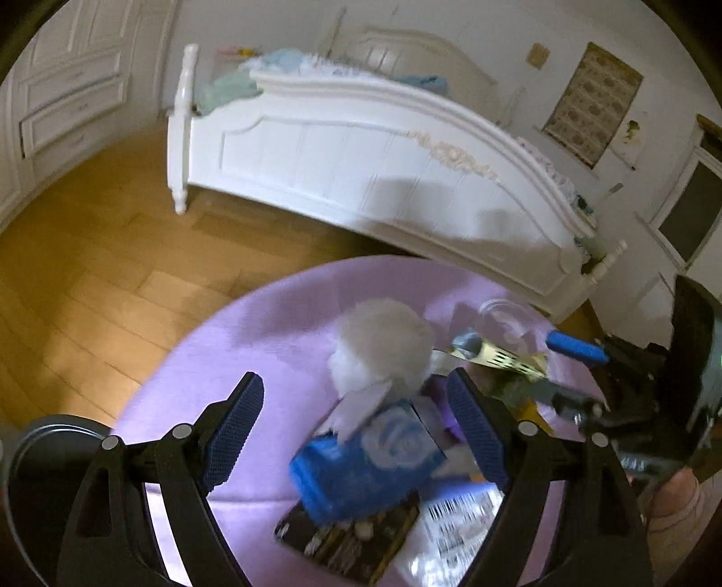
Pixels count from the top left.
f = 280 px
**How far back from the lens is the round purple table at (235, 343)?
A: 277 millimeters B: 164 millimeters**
B

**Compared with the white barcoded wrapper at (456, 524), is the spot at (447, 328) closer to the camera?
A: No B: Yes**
A

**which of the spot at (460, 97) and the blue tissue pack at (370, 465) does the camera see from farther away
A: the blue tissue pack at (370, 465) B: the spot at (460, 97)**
B

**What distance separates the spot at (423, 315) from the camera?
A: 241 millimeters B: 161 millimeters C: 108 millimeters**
A

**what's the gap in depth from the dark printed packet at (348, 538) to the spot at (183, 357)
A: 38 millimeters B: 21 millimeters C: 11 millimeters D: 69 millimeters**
A

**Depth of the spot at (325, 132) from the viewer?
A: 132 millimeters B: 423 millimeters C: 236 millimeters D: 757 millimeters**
D

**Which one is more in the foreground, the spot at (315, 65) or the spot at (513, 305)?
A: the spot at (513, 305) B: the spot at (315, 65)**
A

